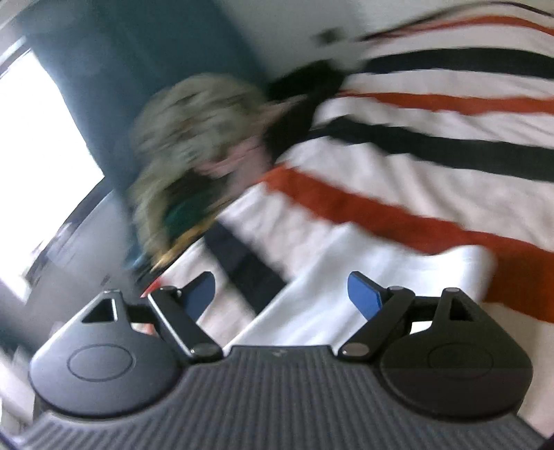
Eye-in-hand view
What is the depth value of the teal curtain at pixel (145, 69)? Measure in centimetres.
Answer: Roughly 127.8 centimetres.
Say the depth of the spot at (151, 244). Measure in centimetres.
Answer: The depth is 113.9 centimetres.
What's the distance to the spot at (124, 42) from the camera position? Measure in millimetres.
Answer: The camera is 1142 millimetres from the spot at (124, 42).
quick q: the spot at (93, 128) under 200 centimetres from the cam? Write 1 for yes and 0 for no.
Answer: 1
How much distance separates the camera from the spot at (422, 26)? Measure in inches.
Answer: Around 24.9 inches.
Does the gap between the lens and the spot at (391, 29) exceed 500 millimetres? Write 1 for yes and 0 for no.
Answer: 1
